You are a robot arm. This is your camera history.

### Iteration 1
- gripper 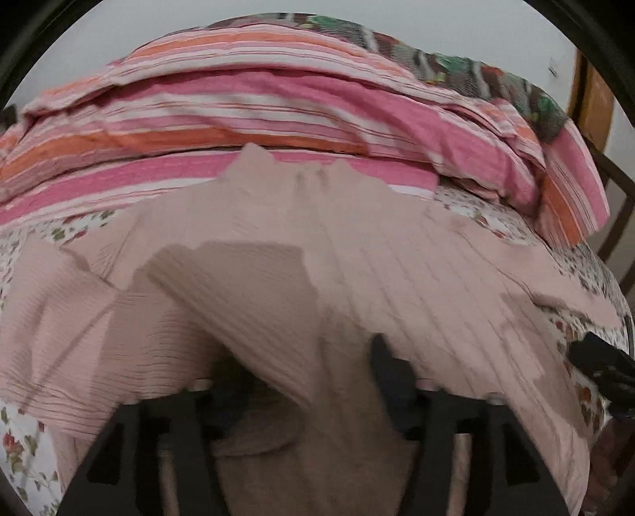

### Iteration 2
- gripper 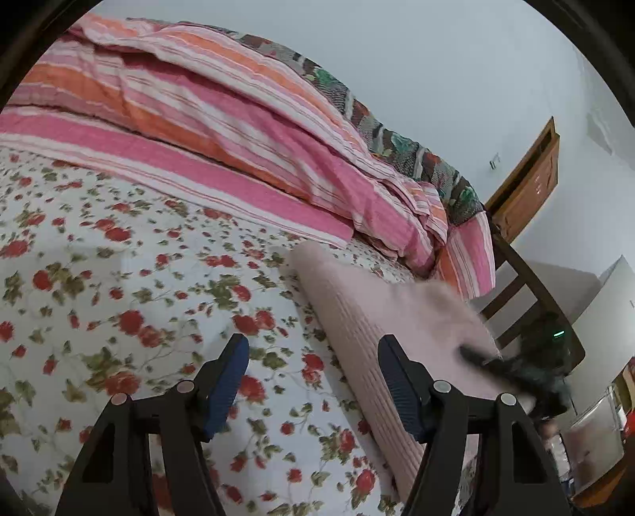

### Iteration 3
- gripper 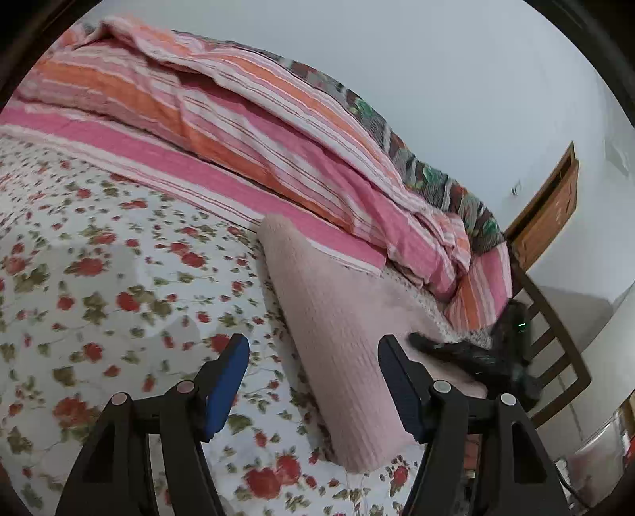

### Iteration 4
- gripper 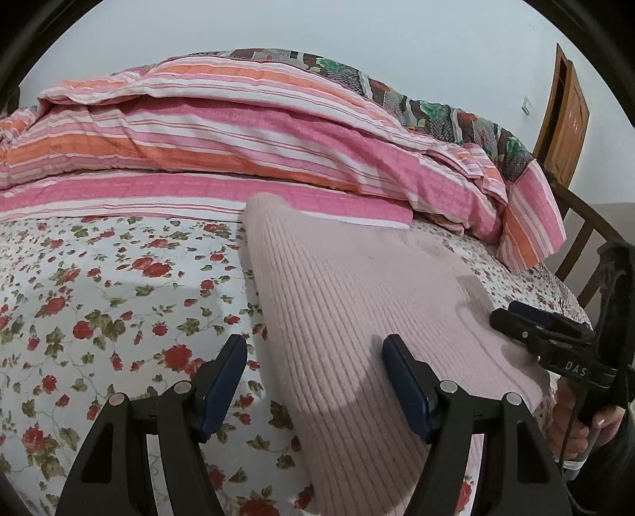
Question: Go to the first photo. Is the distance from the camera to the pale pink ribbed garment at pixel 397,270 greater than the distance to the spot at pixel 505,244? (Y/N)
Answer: N

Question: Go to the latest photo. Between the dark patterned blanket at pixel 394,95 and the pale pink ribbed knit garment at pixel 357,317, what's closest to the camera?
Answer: pale pink ribbed knit garment

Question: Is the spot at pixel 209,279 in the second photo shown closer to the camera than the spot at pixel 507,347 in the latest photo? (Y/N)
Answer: N

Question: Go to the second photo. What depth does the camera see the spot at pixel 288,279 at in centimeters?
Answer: 28.0

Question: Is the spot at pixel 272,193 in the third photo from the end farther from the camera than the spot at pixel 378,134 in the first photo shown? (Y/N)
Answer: Y

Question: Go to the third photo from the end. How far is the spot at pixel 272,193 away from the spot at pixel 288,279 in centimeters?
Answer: 17.6

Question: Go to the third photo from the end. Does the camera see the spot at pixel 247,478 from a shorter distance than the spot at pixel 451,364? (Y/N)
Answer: Y

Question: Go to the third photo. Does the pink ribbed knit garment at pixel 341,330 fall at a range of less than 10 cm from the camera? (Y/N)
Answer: N

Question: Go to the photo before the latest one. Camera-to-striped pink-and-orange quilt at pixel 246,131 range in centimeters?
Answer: 30.6

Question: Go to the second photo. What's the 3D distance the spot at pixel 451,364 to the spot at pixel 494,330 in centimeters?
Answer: 61.4

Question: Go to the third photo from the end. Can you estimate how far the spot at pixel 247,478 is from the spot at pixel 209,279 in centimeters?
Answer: 16.3

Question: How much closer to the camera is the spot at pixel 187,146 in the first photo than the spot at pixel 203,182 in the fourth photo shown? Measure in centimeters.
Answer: 4.2

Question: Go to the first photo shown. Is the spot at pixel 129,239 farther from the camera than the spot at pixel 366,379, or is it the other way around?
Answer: spot at pixel 129,239

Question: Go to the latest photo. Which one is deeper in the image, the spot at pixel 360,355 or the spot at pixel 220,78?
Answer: spot at pixel 220,78

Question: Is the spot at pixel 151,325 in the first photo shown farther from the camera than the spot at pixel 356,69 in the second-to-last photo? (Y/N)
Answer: N

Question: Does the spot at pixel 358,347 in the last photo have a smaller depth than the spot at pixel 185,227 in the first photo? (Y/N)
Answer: Y

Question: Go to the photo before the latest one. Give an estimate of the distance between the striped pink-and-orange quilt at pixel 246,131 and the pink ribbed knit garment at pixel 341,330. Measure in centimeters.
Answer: 30.7

